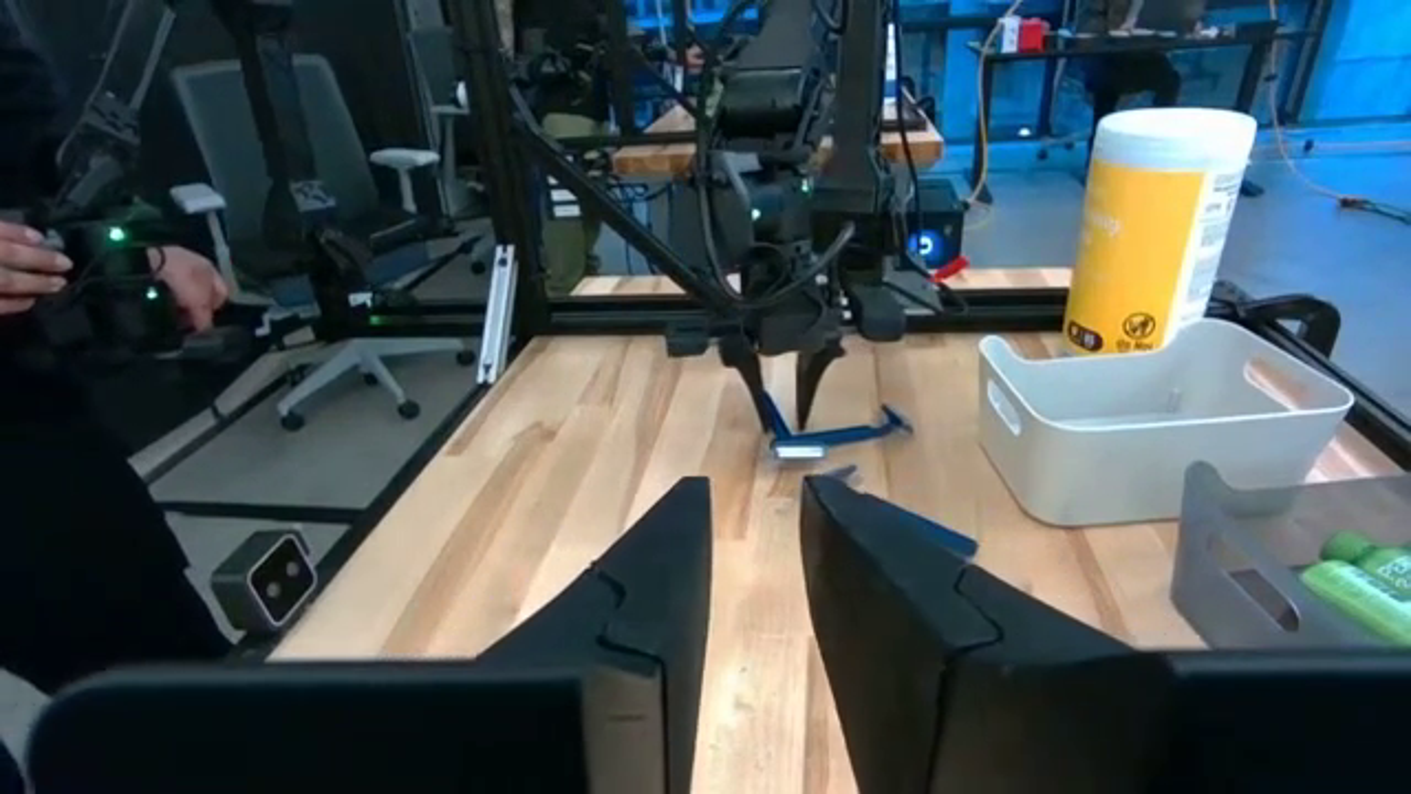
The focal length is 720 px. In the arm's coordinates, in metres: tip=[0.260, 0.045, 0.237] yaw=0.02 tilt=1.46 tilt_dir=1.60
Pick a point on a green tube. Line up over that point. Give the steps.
Green tube: at (1345, 585)
Spot straight below the gripper: below the image
Offset right in the image ≈ 0.300 m
Offset up in the image ≈ 0.195 m
Image right, in the arm's axes = (cos(yaw), sin(yaw)) = (cos(0.02), sin(0.02)) = (1.000, 0.020)
Image up, in the arm's axes = (-sin(yaw), cos(yaw)) = (-0.020, 1.000)
Move = offset right × image right + offset up × image up = 0.300 × (1.000, 0.020) + 0.195 × (-0.020, 1.000) = (0.296, 0.201) m
Goal = tip + move = (0.260, 0.045) + (0.296, 0.201) = (0.556, 0.246) m
Distance to move = √(0.296² + 0.201²) = 0.358 m
Already lined up (within 0.02 m)? 0.358 ≥ 0.02, so no
